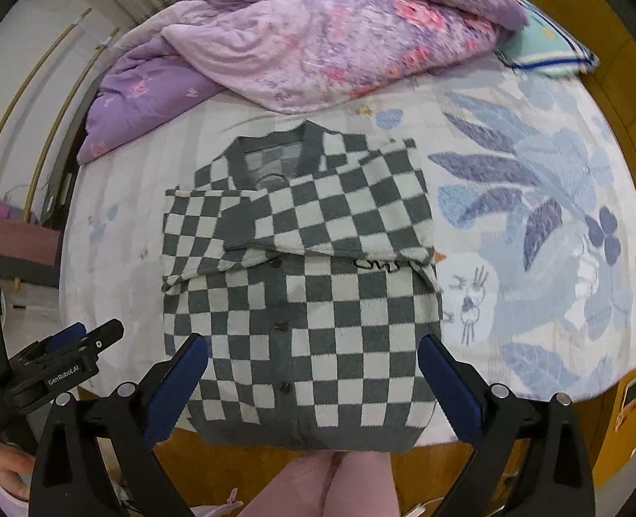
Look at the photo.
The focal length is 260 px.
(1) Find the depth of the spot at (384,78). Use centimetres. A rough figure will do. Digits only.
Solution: 47
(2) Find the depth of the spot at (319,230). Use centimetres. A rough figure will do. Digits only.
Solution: 46
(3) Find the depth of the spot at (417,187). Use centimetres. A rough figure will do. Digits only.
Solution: 43
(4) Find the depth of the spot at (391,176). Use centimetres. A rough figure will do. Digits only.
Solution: 44
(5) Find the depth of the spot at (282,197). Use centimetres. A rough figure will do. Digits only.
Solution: 49
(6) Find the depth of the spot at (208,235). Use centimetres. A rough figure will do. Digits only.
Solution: 52
